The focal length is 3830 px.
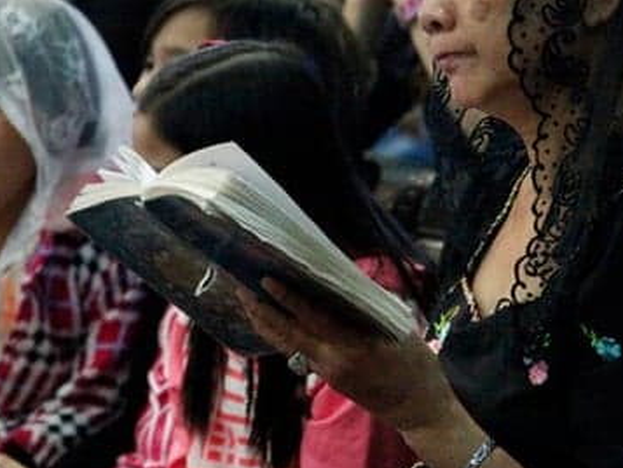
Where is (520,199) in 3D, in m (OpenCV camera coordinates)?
(0.19, -0.03, 3.48)

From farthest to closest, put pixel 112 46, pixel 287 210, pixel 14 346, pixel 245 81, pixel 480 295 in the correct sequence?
pixel 112 46 > pixel 14 346 > pixel 245 81 > pixel 480 295 > pixel 287 210

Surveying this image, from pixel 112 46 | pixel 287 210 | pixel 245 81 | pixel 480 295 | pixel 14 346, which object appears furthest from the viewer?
pixel 112 46

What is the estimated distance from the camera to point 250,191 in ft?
9.34

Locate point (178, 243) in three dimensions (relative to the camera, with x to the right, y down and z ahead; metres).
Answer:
(-0.11, 0.01, 3.21)

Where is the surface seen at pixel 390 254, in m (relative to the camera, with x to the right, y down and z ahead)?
(0.09, 0.02, 4.23)

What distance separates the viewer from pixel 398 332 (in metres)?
2.94

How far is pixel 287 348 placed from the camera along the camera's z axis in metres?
3.04

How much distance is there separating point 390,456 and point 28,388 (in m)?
1.41

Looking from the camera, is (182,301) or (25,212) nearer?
(182,301)

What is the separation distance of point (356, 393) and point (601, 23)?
413mm

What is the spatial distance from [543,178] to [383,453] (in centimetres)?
58

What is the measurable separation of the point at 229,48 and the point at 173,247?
1177 millimetres

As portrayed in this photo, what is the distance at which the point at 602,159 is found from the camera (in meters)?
3.17

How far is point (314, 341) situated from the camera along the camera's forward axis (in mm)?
2985

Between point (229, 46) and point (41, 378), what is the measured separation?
88 centimetres

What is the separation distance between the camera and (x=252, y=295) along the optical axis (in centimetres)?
298

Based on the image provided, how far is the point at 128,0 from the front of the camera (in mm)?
7369

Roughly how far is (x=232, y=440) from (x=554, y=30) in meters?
1.27

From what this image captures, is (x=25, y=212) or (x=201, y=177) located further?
(x=25, y=212)

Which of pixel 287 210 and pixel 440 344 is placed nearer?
pixel 287 210

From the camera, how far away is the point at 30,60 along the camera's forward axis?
5202mm

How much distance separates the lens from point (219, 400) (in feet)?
14.4
